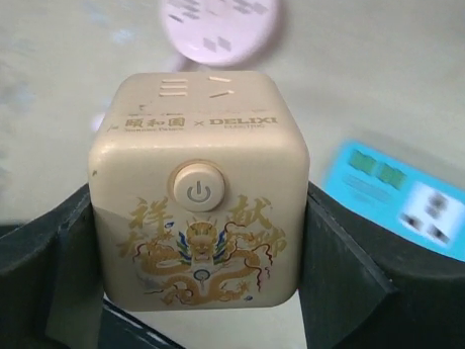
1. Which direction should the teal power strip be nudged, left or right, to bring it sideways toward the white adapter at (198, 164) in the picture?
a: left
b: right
a
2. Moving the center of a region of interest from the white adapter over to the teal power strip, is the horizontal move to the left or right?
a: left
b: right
b
